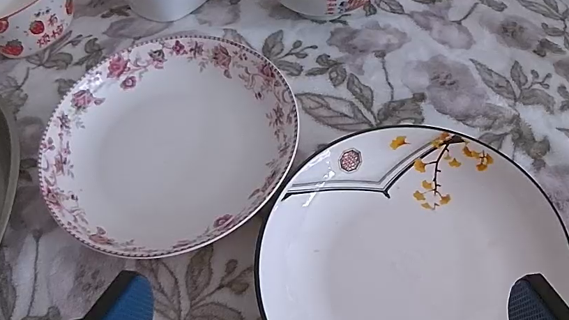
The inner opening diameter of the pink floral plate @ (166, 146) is 16.9cm.
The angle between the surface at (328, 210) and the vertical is 61°.
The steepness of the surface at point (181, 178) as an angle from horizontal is 0°.
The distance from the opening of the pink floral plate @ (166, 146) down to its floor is 2.3cm.
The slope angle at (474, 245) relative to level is 4°.
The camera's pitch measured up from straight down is 34°.
